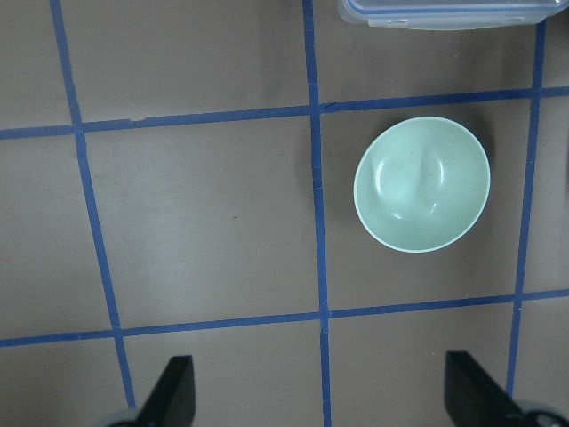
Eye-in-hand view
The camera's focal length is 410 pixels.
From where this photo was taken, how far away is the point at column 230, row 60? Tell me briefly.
In camera coordinates, the point at column 230, row 60 has a depth of 0.416 metres.
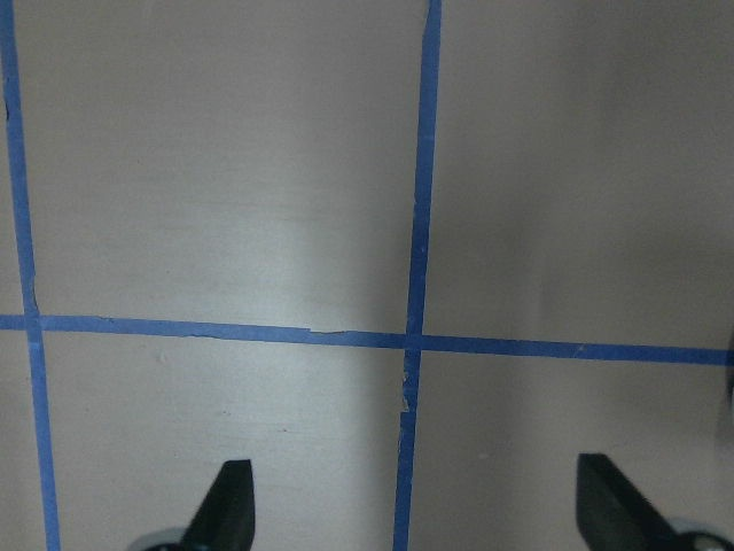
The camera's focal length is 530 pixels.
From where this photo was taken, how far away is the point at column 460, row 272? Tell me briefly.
In camera coordinates, the point at column 460, row 272 has a depth of 0.318 metres.
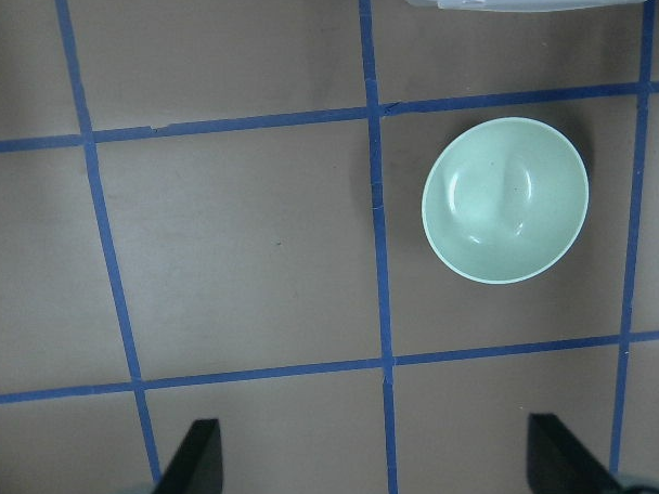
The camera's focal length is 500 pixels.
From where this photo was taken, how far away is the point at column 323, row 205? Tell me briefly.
In camera coordinates, the point at column 323, row 205 has a depth of 0.454 metres.
